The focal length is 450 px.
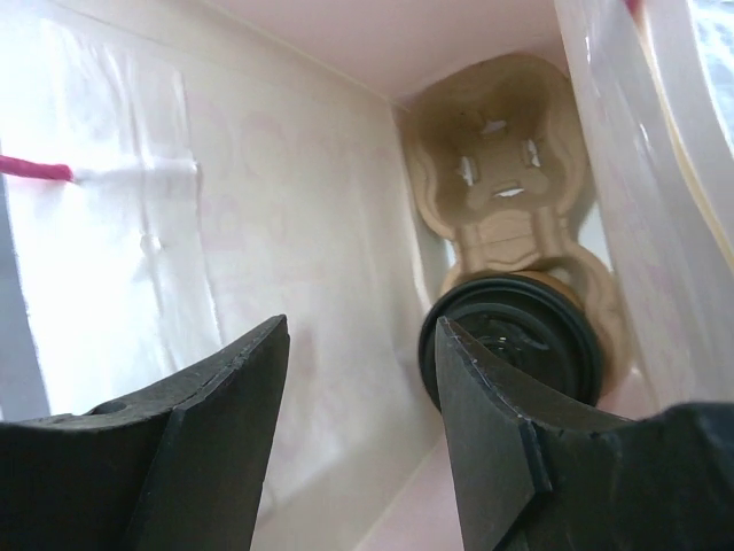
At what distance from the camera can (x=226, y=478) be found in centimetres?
9.0

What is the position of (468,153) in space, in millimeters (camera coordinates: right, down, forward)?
(59, -76, 286)

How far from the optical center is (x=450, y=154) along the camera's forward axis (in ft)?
0.941

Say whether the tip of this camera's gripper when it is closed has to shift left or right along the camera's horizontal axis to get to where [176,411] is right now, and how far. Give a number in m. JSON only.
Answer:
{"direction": "left", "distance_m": 0.027}

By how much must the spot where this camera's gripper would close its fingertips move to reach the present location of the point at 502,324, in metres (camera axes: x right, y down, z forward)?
(0.065, 0.005, 0.063)

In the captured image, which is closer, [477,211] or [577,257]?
[577,257]

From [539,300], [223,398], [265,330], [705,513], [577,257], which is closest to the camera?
[705,513]

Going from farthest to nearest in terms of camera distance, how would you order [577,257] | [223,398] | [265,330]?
[577,257] → [265,330] → [223,398]

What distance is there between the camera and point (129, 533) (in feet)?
0.202

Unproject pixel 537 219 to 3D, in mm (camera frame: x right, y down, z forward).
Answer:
(96, -32, 266)

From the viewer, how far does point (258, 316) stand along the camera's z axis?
0.169 meters

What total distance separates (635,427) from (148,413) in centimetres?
6.5

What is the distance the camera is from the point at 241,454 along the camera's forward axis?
0.099 meters

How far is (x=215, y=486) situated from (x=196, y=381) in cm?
2.0

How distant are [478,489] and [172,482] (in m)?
0.054

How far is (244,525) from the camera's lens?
0.102 metres

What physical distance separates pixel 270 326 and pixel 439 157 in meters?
0.192

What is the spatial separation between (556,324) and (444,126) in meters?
0.144

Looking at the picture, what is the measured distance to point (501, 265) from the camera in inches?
10.78

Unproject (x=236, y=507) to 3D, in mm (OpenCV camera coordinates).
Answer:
(-30, 50, 96)

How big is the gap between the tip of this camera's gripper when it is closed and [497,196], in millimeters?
170

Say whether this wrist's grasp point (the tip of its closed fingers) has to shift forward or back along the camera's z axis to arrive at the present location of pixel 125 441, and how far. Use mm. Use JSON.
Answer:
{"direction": "back", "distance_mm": 95}

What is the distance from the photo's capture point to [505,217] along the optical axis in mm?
276

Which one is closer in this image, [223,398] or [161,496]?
[161,496]

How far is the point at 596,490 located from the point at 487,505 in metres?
0.036

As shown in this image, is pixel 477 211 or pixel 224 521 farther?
pixel 477 211

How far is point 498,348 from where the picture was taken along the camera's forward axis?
210 mm
